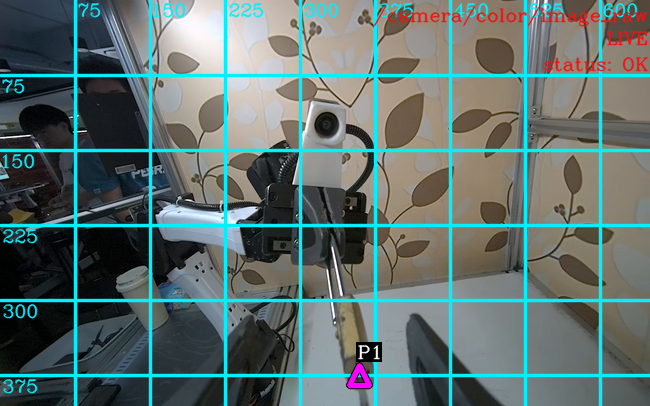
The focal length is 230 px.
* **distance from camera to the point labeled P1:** 2.6in.
